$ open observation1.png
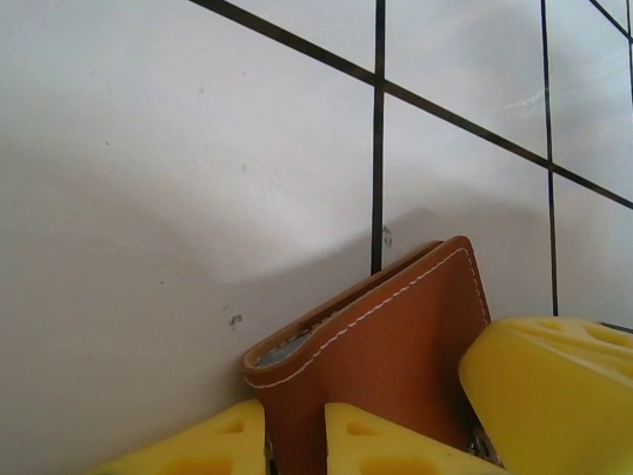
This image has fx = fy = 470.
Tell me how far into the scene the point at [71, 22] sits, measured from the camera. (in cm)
That's 8.3 cm.

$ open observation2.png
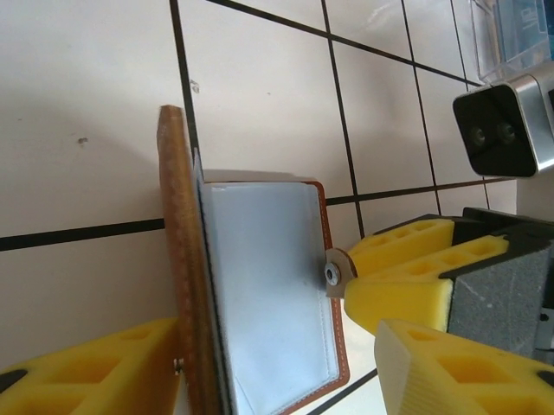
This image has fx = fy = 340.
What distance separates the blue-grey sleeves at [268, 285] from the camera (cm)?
It's about 14.4 cm away.

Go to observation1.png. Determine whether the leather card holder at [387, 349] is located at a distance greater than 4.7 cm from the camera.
Yes

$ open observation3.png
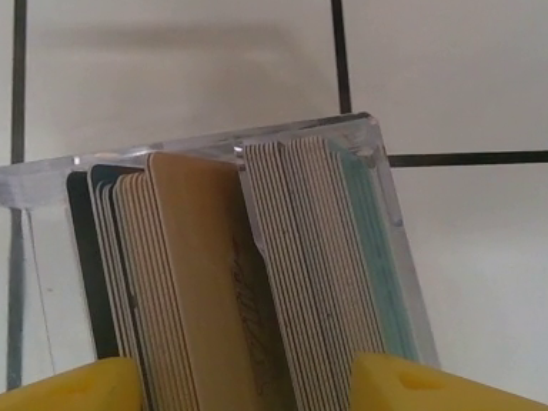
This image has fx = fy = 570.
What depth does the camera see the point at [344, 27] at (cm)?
Its depth is about 18.1 cm.

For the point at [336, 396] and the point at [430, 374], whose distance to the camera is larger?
the point at [336, 396]

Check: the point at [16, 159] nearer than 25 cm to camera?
Yes

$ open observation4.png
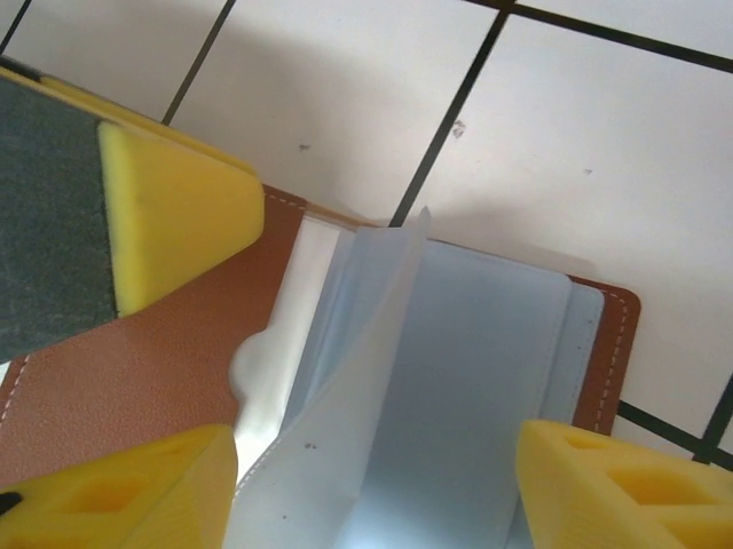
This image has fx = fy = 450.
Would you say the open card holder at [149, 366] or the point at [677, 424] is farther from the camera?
The open card holder at [149, 366] is more distant.

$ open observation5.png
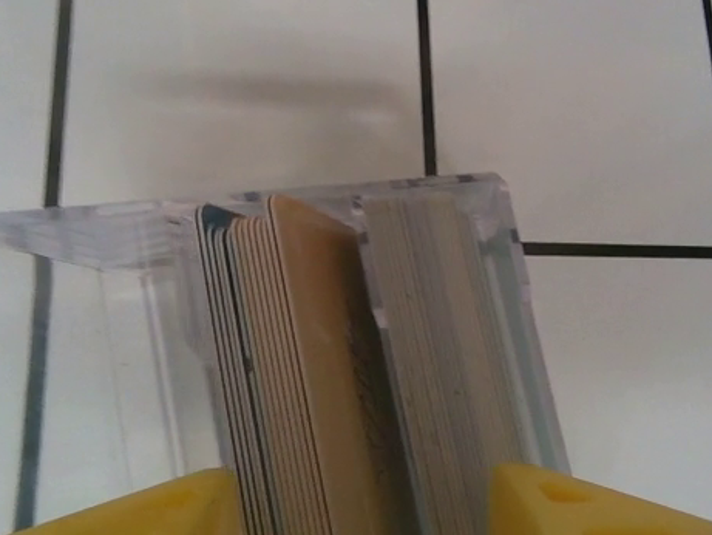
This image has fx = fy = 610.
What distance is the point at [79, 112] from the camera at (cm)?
I'd say 15.7 cm.

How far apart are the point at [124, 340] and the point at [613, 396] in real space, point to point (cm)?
The distance is about 13.2 cm.

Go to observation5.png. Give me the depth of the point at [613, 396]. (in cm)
It's about 17.1 cm away.

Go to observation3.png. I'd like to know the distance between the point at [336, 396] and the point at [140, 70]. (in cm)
The distance is about 11.2 cm.

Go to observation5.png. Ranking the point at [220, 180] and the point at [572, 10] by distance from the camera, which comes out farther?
It's the point at [572, 10].

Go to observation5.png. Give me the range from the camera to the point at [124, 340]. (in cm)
Maybe 14.9 cm.

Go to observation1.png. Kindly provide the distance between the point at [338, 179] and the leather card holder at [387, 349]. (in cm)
~4.4 cm

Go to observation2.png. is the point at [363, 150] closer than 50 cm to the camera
Yes

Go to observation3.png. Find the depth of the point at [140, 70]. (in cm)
16.8 cm or so.

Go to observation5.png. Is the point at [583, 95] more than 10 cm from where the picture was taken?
Yes

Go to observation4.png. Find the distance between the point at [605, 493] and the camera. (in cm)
6.2 cm or so.

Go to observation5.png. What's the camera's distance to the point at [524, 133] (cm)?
Estimated at 18.1 cm.

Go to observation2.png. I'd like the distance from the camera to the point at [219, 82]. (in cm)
The point at [219, 82] sits about 15.2 cm away.

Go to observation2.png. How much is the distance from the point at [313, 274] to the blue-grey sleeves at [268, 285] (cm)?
Just about 2.8 cm.

